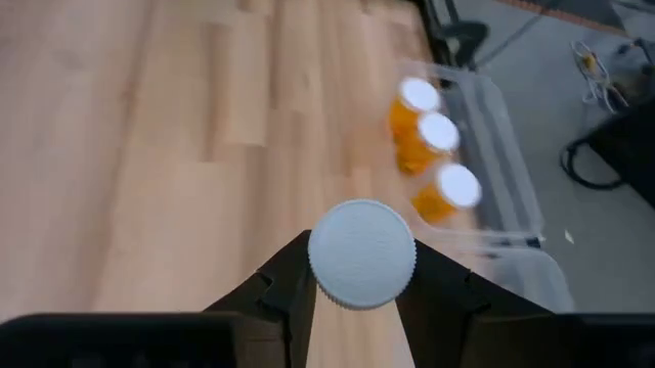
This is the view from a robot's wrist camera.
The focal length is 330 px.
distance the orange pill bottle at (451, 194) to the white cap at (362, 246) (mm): 265
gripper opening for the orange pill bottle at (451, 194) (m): 0.042
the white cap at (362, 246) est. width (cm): 2.6
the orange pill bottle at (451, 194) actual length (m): 0.070
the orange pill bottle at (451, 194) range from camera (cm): 32.1
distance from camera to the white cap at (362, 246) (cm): 8.1
